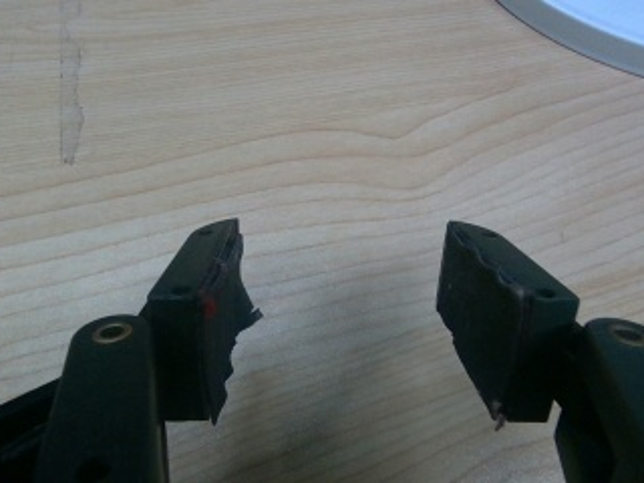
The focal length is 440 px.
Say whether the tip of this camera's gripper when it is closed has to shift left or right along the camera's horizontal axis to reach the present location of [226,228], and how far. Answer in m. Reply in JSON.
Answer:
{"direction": "left", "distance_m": 0.026}

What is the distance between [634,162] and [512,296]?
0.131m

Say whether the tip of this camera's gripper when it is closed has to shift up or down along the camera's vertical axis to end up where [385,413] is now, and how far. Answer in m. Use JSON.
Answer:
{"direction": "down", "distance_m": 0.038}

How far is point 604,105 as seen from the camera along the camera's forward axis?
18.4cm

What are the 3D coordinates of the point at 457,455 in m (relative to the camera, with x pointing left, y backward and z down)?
(-0.034, -0.112, 0.055)

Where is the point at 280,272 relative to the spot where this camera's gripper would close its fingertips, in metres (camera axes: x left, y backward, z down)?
(0.017, -0.023, 0.002)

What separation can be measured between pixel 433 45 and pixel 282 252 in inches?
5.05

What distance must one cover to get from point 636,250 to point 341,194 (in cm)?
9.9

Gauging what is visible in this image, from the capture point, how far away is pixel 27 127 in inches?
6.50

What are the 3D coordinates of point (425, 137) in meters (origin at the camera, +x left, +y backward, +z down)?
(-0.040, -0.171, -0.040)

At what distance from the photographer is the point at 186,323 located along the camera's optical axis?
0.233 feet

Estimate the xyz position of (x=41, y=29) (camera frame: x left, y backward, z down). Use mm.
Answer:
(132, -198, -100)

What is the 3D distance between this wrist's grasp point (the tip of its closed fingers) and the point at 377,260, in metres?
0.030

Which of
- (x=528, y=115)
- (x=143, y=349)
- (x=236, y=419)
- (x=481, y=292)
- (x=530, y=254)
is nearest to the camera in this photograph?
(x=143, y=349)

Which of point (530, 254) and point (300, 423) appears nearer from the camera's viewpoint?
point (300, 423)

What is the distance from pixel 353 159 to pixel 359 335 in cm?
6.7

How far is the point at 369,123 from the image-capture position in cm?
17.3

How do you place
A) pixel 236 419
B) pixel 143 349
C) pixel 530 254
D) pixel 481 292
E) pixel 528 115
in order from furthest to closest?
1. pixel 528 115
2. pixel 530 254
3. pixel 236 419
4. pixel 481 292
5. pixel 143 349

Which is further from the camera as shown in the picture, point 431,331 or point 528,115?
point 528,115

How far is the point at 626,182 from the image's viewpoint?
0.163m

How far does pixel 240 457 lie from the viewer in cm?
10.9

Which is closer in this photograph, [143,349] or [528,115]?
[143,349]

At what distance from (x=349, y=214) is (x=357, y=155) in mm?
27

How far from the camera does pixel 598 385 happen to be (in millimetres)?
63

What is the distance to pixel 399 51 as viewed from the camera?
0.198 metres

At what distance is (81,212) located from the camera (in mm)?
146

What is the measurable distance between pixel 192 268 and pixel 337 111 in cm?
11.6
